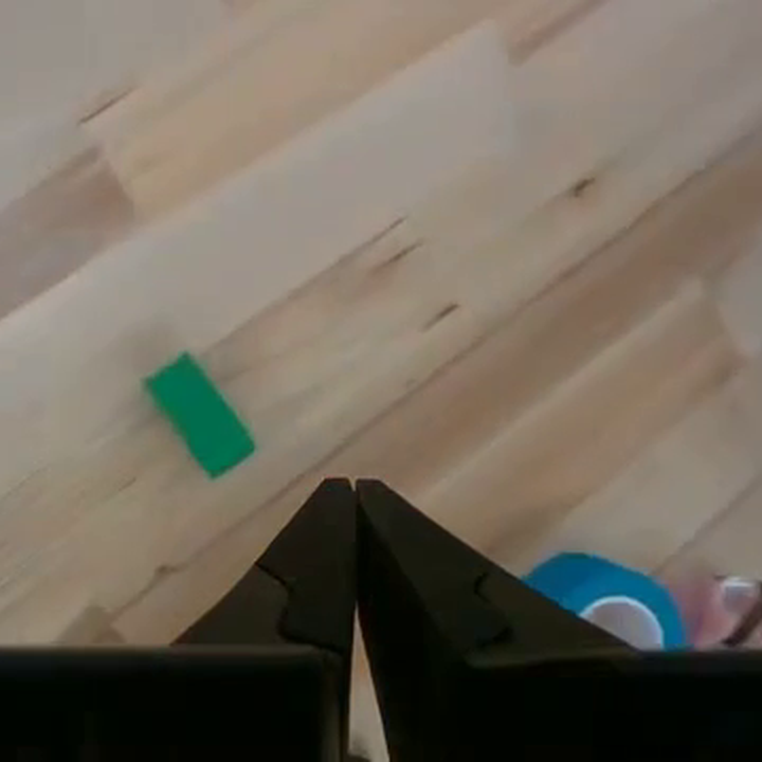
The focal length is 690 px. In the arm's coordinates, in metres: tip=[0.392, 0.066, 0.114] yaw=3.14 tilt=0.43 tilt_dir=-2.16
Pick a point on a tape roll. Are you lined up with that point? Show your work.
Tape roll: pixel (606, 591)
Going straight down, the gripper lands at: (234, 449)
Gap right in the image ≈ 0.132 m
Gap up in the image ≈ -0.054 m
Image right, in the arm's axes = (cos(yaw), sin(yaw)) = (cos(3.14), sin(3.14)) = (-1.000, 0.002)
Image up, in the arm's axes = (-sin(yaw), cos(yaw)) = (-0.002, -1.000)
Move = gap right × image right + gap up × image up = 0.132 × (-1.000, 0.002) + (-0.054) × (-0.002, -1.000) = (-0.132, 0.054) m
Target = tip + move = (0.392, 0.066) + (-0.132, 0.054) = (0.260, 0.120) m
Length of the move = √((-0.132)² + 0.054²) = 0.143 m
Lined up (within 0.02 m)? 0.143 ≥ 0.02, so no
